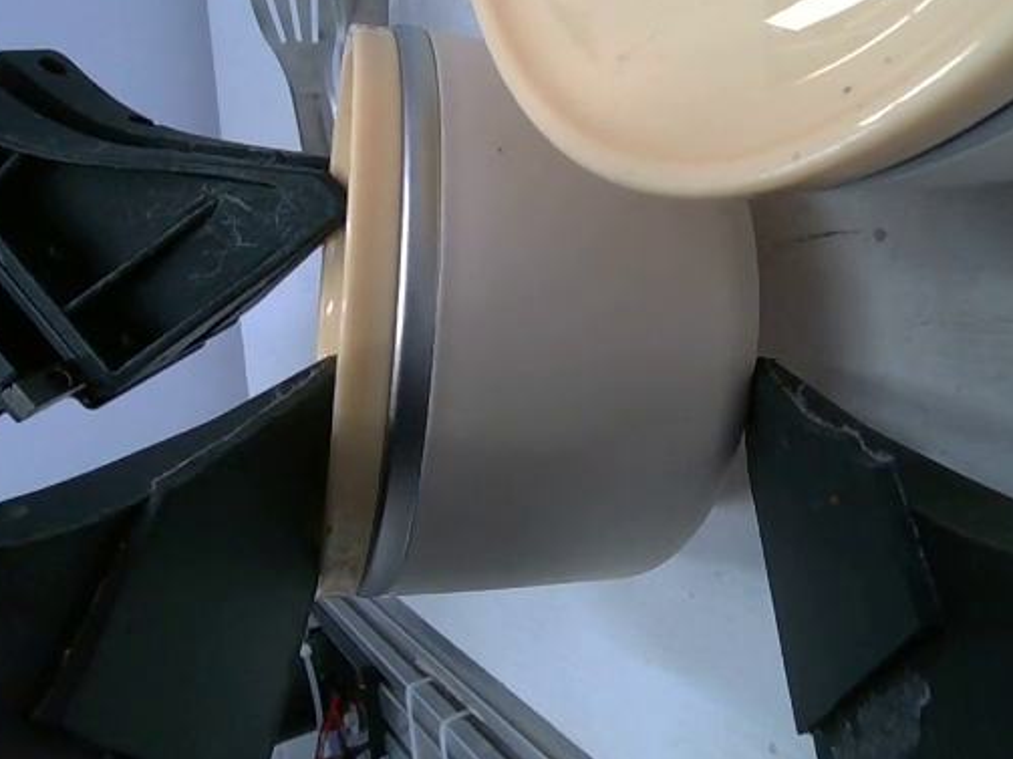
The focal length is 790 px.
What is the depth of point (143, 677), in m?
0.063
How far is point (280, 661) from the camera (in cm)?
9.1
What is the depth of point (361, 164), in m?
0.129
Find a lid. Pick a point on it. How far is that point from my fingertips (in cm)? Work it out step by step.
Where the fingertips would meet: pixel (548, 379), depth ≈ 14.9 cm
Lid: pixel (361, 258), depth ≈ 12.3 cm
Forward = object depth − fingertip depth = 12.3 − 14.9 = -2.6 cm
Right of the fingertips ≈ -2.8 cm
Down from the fingertips ≈ -2.2 cm
Total distance = √(forward² + right² + down²) = √((-2.6)² + (-2.8)² + (-2.2)²) = 4.4 cm
